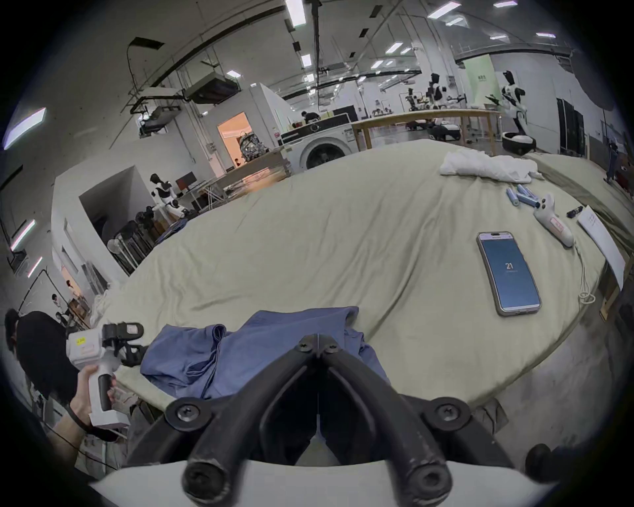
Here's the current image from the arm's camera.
Can you tell how far point (299, 127) is from the camera? (Unit: cm) Answer in JSON.
=> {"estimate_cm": 131.0}
Tell me: point (162, 164) or point (458, 380), which is nearer the camera? Answer in JSON.
=> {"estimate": "point (458, 380)"}
Is point (434, 209) set back farther from the camera than point (202, 199)? Answer in JSON.
=> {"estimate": false}
Between point (468, 212) and point (203, 295), which is nearer the lens? Answer in JSON.
=> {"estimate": "point (468, 212)"}
